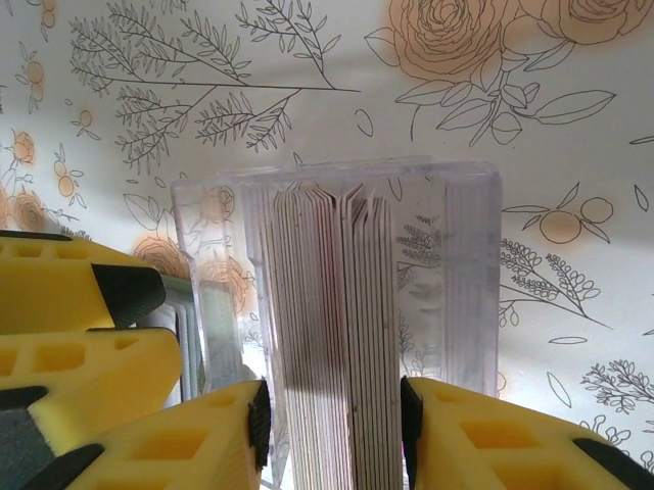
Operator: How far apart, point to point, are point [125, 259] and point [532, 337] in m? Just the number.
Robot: 0.146
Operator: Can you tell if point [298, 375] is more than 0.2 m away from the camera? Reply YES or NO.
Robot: NO
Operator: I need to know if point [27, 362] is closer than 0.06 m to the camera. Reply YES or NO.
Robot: NO
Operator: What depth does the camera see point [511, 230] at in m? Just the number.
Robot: 0.133
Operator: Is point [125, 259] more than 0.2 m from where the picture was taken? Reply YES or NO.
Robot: NO
